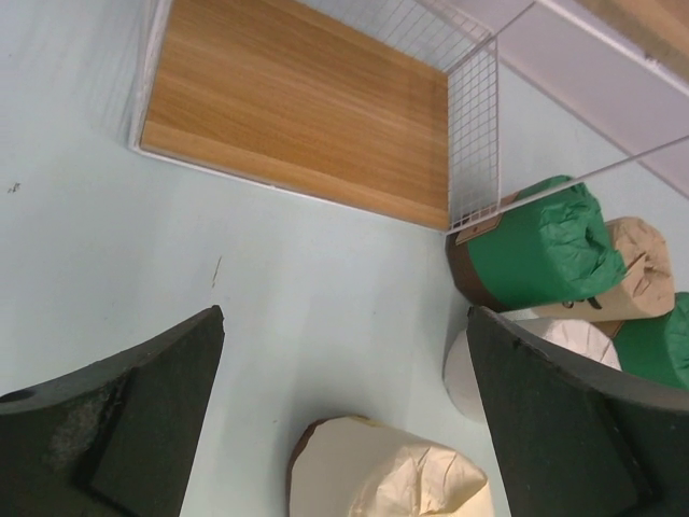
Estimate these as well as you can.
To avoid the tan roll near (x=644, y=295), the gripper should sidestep left.
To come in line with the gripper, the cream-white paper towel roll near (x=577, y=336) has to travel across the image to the left.
